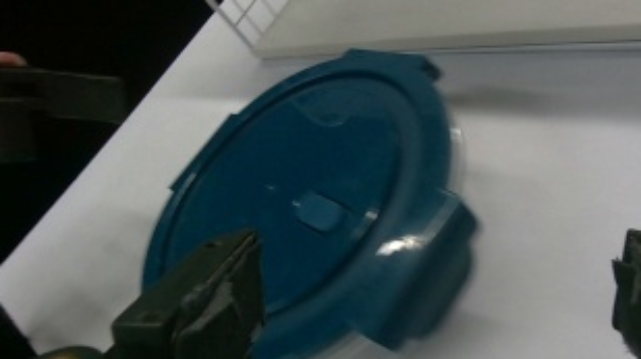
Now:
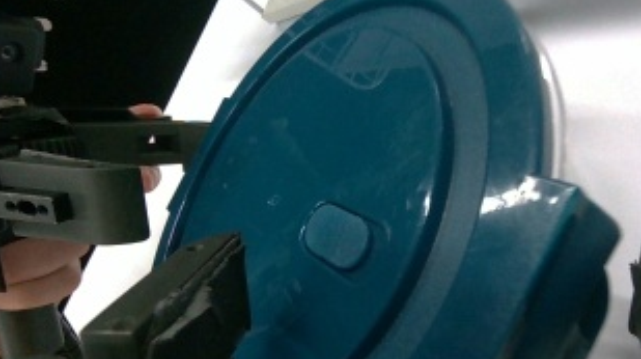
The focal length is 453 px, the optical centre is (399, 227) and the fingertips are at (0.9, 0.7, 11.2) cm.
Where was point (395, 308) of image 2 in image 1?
[352, 254]
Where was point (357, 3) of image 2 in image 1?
[346, 71]
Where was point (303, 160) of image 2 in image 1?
[295, 164]
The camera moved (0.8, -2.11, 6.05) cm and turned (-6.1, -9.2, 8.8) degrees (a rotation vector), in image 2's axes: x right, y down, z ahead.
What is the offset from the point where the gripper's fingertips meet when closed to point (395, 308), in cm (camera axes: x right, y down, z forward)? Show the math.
Match in image 1: (352, 254)
Lens distortion: small
With the camera's turn undone = (352, 254) rotated by (6.1, 9.2, -8.8) degrees = (426, 207)
Disparity in y = 207 - 308 = -101 px
Pixels from centre = 207 - 227 = -20 px
Depth = (focal length · move down - pixels from centre · move ahead) / disparity = (453 · (-2.11) - (-20) · 6.05) / (-101) = (-955.83 - (-121)) / (-101) = -834.83 / (-101) = 8.3 cm
Right of the camera = (x - centre x) · depth / focal length = (395 - 399) · 8.3 / 453 = -0.1 cm
Down from the camera = (y - centre y) · depth / focal length = (308 - 227) · 8.3 / 453 = 1.5 cm
Offset = (right, down, depth) - fingertips = (-0.1, 1.5, 8.3) - (0.9, 0.7, 11.2) = (-1.0, 0.8, -2.9) cm
Between the fingers? maybe
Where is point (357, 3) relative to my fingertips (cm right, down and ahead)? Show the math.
Match in image 1: (346, 71)
Lens distortion: small
With the camera's turn undone = (346, 71) rotated by (6.1, 9.2, -8.8) degrees = (390, 22)
Disparity in x = 390 - 357 = 33 px
Pixels from centre = 390 - 399 = -9 px
Depth = (focal length · move right - pixels from centre · move ahead) / disparity = (453 · 0.8 - (-9) · 6.05) / 33 = (362.4 - (-54.45)) / 33 = 416.85 / 33 = 12.6 cm
Right of the camera = (x - centre x) · depth / focal length = (357 - 399) · 12.6 / 453 = -1.2 cm
Down from the camera = (y - centre y) · depth / focal length = (3 - 227) · 12.6 / 453 = -6.2 cm
Offset = (right, down, depth) - fingertips = (-1.2, -6.2, 12.6) - (0.9, 0.7, 11.2) = (-2.1, -6.9, 1.4) cm
Between the fingers? no
